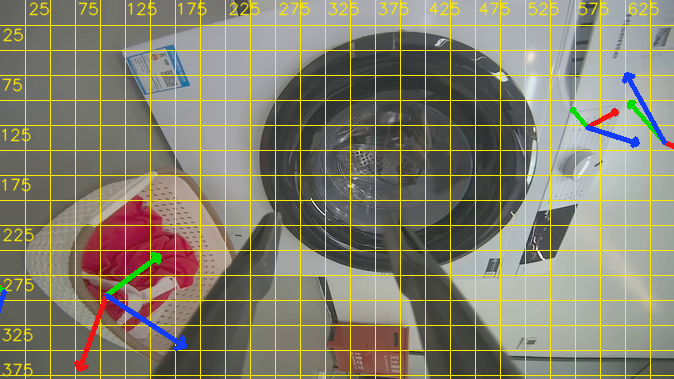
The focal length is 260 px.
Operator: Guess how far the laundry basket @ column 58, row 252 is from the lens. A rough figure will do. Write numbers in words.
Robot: Twenty-eight centimetres.
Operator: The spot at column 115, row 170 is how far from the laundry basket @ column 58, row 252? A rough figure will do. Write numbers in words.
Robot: Twenty-five centimetres.
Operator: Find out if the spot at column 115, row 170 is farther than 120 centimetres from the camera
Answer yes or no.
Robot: No.
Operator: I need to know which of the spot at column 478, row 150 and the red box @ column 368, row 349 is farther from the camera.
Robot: The red box @ column 368, row 349.
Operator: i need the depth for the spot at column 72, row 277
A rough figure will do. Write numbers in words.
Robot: Twenty-eight centimetres.
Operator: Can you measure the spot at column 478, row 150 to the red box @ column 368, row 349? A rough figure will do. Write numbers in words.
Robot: Two hundred two centimetres.
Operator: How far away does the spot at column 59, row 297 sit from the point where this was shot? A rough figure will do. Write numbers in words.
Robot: Thirty centimetres.
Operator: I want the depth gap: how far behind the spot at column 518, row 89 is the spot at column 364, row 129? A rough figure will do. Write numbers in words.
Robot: Thirteen centimetres.
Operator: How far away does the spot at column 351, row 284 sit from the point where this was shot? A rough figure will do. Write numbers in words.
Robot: One hundred seventy-eight centimetres.
